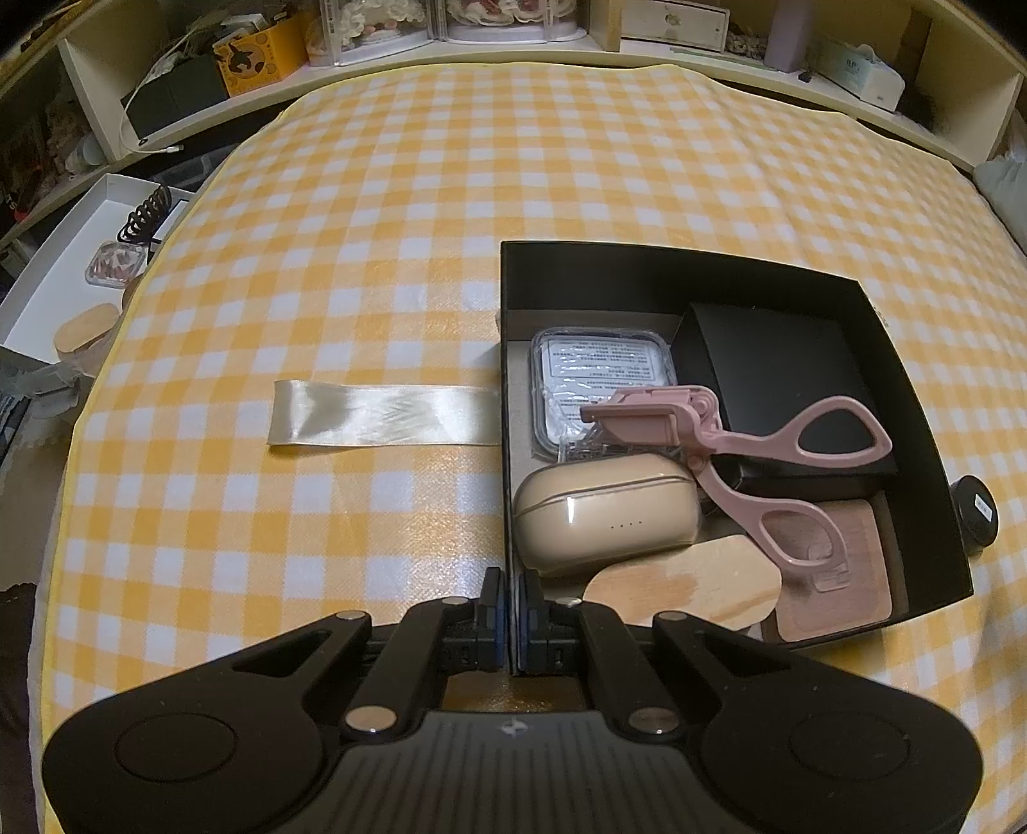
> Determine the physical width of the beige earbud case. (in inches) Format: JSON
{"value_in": 1.6}
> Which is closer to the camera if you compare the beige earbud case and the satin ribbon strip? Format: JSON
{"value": "beige earbud case"}
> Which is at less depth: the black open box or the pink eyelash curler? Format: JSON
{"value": "pink eyelash curler"}
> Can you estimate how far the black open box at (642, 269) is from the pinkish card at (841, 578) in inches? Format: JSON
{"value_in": 6.8}
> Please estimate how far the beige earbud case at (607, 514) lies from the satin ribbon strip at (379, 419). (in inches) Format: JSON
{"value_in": 4.7}
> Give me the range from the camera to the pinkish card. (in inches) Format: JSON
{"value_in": 7.2}
